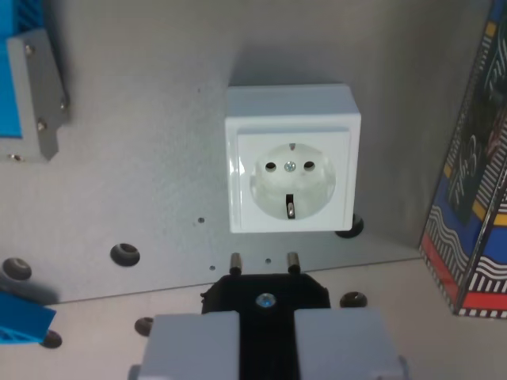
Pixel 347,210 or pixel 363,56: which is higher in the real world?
Pixel 347,210

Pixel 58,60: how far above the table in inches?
About 0.0 inches

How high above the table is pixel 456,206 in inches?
About 1.3 inches

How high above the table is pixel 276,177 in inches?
About 1.3 inches

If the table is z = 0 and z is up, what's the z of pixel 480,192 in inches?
About 1.9 inches

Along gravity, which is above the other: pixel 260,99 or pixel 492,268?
Pixel 492,268

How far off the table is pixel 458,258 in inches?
About 2.0 inches

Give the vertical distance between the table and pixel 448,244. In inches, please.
About 1.4 inches

